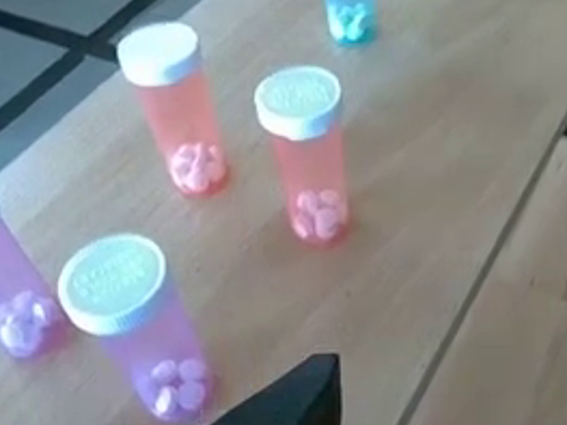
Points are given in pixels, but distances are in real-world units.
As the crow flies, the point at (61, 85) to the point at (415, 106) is 1.954 meters.
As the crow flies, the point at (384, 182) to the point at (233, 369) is 0.095 meters.
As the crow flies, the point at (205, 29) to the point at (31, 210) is 0.128 meters.
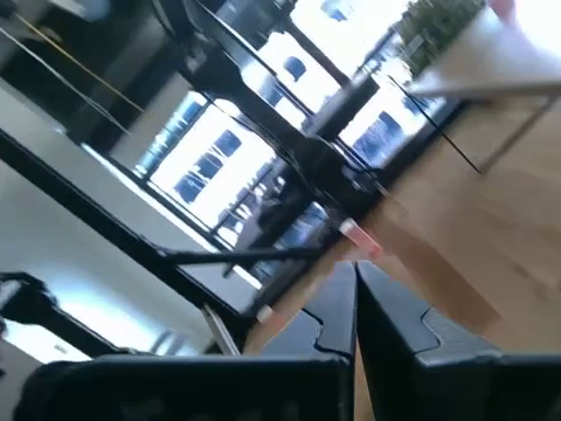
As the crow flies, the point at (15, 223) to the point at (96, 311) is 0.974 meters.
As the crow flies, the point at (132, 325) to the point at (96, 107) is 1.976 meters.
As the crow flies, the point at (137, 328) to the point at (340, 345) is 3.890 meters.
